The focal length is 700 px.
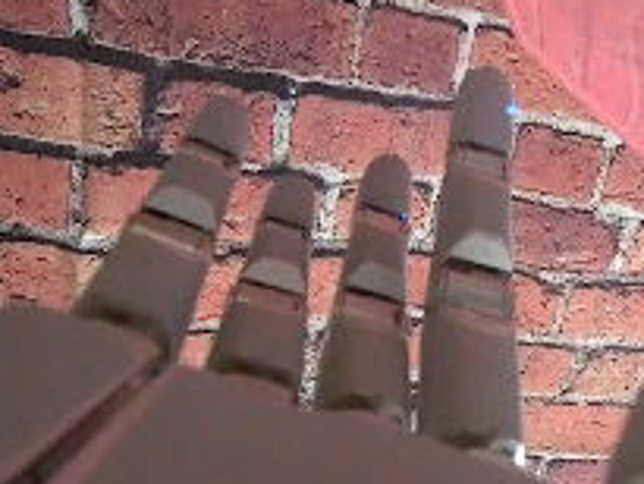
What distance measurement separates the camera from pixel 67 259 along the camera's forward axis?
58.0 centimetres

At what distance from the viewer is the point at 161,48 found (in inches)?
21.10

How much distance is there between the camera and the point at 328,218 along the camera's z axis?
0.599 meters

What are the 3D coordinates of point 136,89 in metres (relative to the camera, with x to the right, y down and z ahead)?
(-0.126, -0.101, 0.542)

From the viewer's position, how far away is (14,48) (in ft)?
1.761

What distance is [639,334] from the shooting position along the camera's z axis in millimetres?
671

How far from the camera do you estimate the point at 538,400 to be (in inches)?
27.32

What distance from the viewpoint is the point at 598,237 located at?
62.2cm

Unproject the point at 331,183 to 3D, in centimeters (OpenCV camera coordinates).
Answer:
(1.3, -4.4, 58.9)

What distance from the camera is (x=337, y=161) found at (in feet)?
1.911

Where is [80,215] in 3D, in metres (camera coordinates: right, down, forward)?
(-0.172, -0.018, 0.569)

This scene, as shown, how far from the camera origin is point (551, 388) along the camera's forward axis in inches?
27.08
